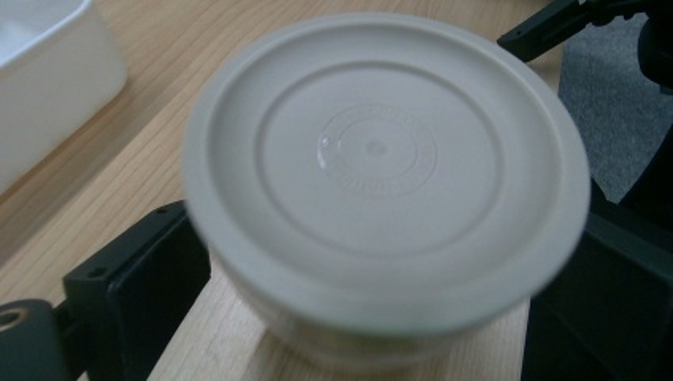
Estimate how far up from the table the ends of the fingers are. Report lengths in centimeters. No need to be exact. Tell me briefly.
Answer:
The fingertips are 4 centimetres off the table.
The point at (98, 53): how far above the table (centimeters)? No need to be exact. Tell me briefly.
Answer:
Relative to the table, the height of the point at (98, 53) is 3 centimetres.
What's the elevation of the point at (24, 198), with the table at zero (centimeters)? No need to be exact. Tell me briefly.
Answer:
Measured up from the table, the point at (24, 198) is at 0 centimetres.
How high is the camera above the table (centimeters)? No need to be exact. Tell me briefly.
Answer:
The camera is 14 centimetres above the table.
